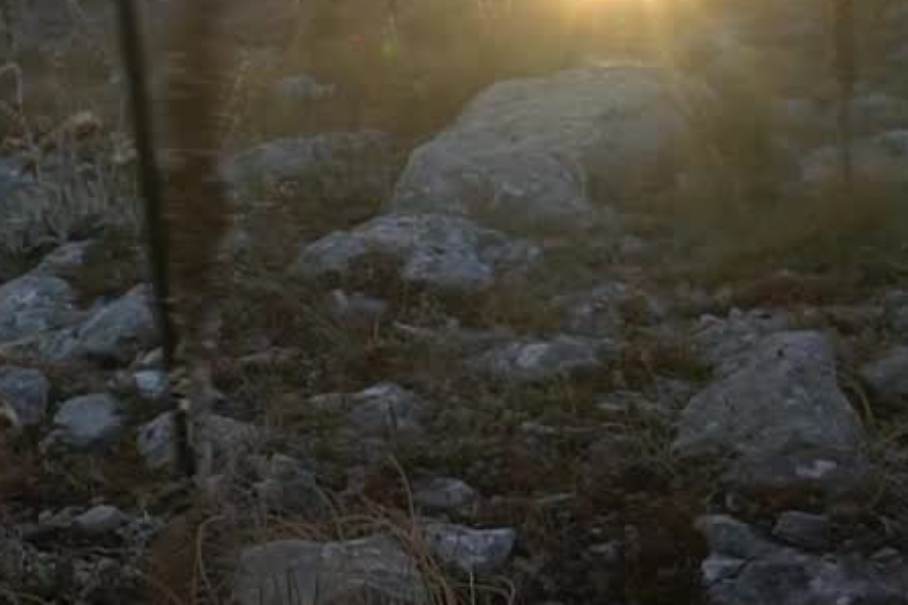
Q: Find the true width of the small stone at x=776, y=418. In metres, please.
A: 0.14 m
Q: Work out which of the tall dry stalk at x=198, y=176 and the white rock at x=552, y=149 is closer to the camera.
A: the tall dry stalk
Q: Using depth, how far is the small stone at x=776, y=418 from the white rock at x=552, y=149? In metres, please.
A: 1.28 m
